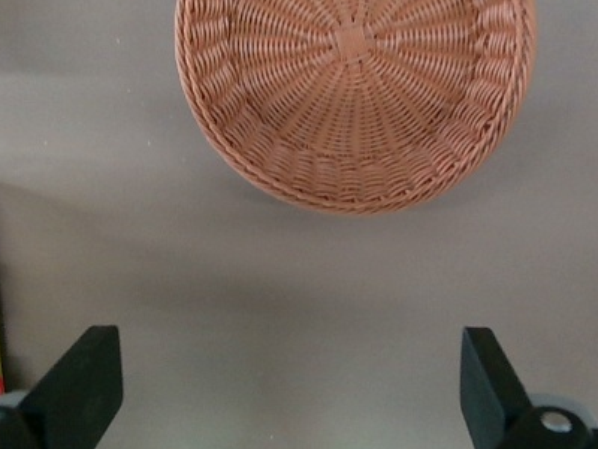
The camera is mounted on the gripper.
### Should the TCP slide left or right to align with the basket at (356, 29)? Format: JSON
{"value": "right"}

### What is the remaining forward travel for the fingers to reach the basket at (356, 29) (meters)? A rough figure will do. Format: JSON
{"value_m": 0.37}

